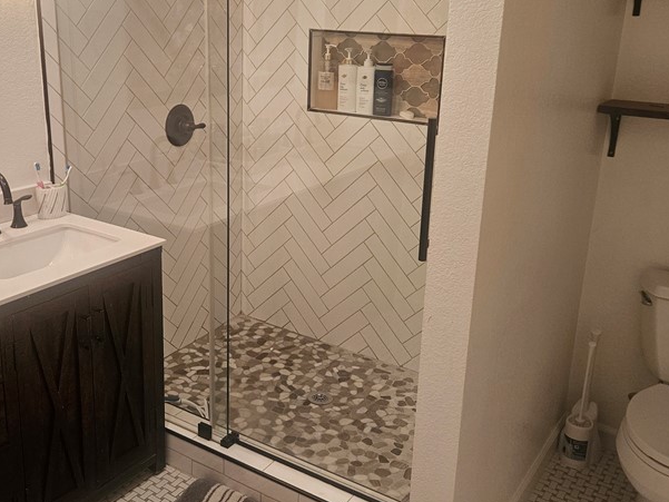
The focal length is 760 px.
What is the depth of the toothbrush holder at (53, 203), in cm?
259.6
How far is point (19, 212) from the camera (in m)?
2.476
